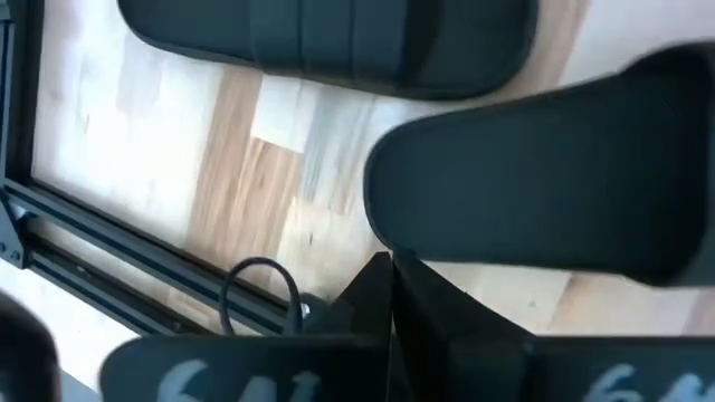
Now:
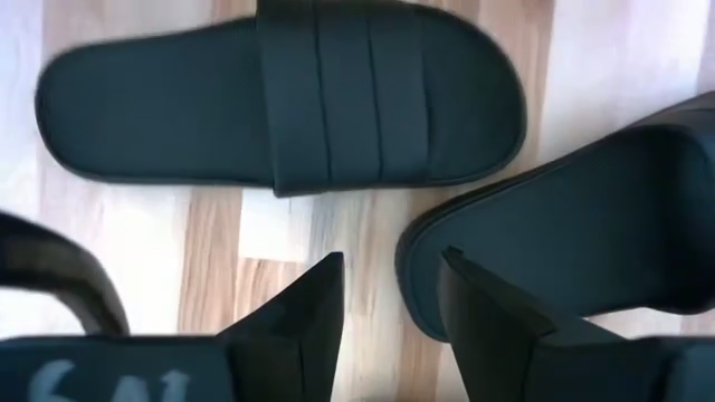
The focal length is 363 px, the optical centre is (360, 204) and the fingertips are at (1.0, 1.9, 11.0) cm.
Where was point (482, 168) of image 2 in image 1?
[472, 81]
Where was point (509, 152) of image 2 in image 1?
[506, 68]
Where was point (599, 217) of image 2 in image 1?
[595, 160]
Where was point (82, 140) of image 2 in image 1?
[140, 4]
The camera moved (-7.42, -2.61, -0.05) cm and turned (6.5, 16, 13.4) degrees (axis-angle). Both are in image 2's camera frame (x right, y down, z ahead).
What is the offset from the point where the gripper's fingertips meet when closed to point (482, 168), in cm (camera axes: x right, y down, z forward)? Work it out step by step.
Same point in image 1: (472, 81)
Lens distortion: small
Without the rotation = (472, 81) rotated by (-6.5, -16, -13.4) degrees = (342, 119)
Parallax in x = 342 - 482 = -140 px
Pixels from centre = 342 - 360 = -18 px
Depth = (focal length * move right - pixels from centre * move ahead) / parallax = (363 * (-7.42) - (-18) * (-0.05)) / (-140) = (-2693.46 - 0.9) / (-140) = -2694.36 / (-140) = 19.2 cm
Right of the camera = (x - centre x) * depth / focal length = (482 - 360) * 19.2 / 363 = 6.5 cm
Down from the camera = (y - centre y) * depth / focal length = (168 - 204) * 19.2 / 363 = -1.9 cm
From the fingertips = (right, down, depth) - fingertips = (6.5, -1.9, 19.2) - (1.0, 1.9, 11.0) = (5.5, -3.8, 8.2) cm
Would closing now pinch that exact spot? no
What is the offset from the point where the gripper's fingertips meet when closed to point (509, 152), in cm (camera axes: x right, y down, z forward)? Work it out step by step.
Same point in image 1: (506, 68)
Lens distortion: small
Without the rotation = (506, 68) rotated by (-6.5, -16, -13.4) degrees = (368, 103)
Parallax in x = 368 - 509 = -141 px
Pixels from centre = 368 - 360 = 8 px
Depth = (focal length * move right - pixels from centre * move ahead) / parallax = (363 * (-7.42) - 8 * (-0.05)) / (-141) = (-2693.46 - (-0.4)) / (-141) = -2693.06 / (-141) = 19.1 cm
Right of the camera = (x - centre x) * depth / focal length = (509 - 360) * 19.1 / 363 = 7.8 cm
Down from the camera = (y - centre y) * depth / focal length = (152 - 204) * 19.1 / 363 = -2.7 cm
From the fingertips = (right, down, depth) - fingertips = (7.8, -2.7, 19.1) - (1.0, 1.9, 11.0) = (6.8, -4.6, 8.1) cm
Would closing now pinch that exact spot? no
